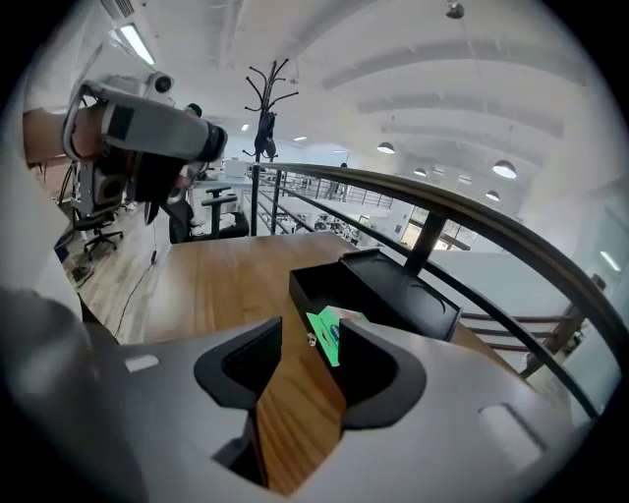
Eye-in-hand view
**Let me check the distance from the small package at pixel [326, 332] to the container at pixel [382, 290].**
5.9 in

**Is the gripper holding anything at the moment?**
No, the gripper's jaws are open and don't seem to be holding anything.

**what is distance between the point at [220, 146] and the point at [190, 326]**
10.2 in

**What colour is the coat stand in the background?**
The coat stand is black.

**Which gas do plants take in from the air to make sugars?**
Carbon dioxide

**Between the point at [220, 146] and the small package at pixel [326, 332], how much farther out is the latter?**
3.7 in

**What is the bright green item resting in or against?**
The bright green item is at the edge of the open black box.

